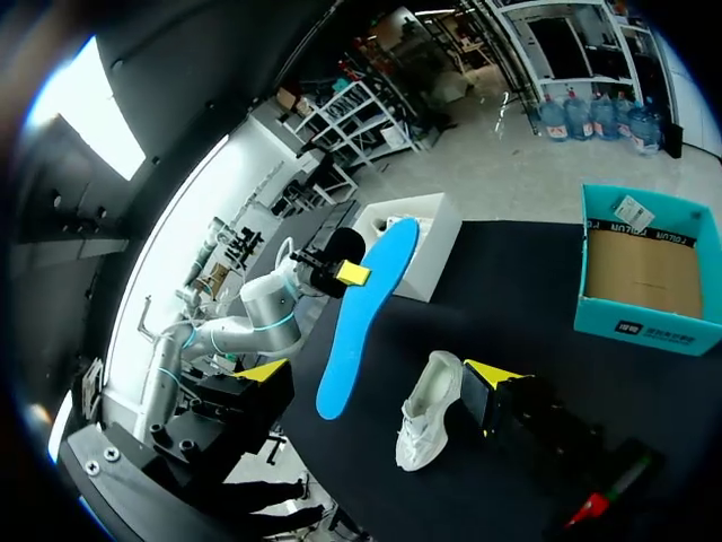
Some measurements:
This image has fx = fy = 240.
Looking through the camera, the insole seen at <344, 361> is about 255 millimeters away.
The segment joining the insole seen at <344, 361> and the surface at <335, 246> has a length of 190 millimeters.
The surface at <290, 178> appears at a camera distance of 3790 millimeters.
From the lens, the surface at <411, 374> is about 581 millimeters away.
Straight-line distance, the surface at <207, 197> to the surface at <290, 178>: 1655 millimeters.
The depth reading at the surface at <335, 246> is 374 millimeters.
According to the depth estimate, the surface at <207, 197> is 3330 millimeters from the camera.
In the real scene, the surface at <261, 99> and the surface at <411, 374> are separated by 5449 millimeters, point to point.
